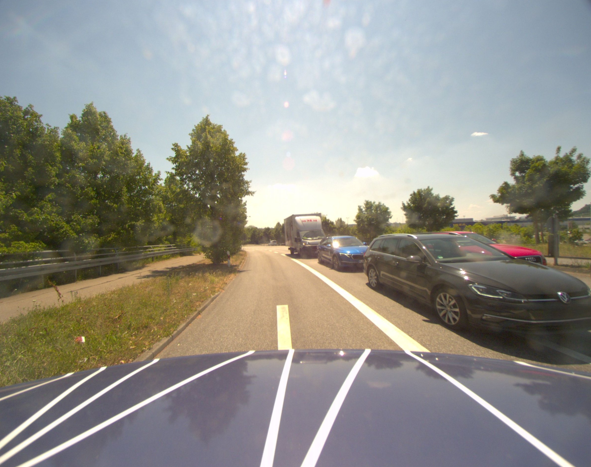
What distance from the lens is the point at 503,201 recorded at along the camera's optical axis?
20454mm

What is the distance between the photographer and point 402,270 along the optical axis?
14.7ft

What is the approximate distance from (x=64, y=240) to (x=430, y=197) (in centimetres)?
3929

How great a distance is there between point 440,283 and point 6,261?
11265 millimetres

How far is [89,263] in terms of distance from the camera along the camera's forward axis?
901cm

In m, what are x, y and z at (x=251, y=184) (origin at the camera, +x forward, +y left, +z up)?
(12.92, 2.55, 2.79)

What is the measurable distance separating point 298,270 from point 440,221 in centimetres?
3385

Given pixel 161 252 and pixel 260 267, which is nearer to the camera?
pixel 260 267

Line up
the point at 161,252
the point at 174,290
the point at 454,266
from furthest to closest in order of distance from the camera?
the point at 161,252 → the point at 174,290 → the point at 454,266

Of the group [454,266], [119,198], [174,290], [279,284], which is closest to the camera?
[454,266]

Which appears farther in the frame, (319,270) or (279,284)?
(319,270)

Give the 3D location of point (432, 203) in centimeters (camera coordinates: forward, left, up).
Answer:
(3259, -1960, 431)

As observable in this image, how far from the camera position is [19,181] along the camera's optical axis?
9.05m

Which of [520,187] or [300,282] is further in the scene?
[520,187]

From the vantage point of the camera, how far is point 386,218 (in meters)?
41.0

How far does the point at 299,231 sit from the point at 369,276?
1085cm

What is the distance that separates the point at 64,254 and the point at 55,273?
0.87 meters

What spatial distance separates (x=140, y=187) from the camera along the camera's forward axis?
506 inches

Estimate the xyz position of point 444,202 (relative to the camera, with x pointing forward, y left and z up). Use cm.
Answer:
(3233, -2111, 440)

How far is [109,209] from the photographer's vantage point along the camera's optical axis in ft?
34.8

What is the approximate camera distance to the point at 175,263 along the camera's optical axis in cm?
1542

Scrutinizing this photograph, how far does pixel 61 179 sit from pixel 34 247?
12.5 feet

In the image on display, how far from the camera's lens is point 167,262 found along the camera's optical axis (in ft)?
53.2
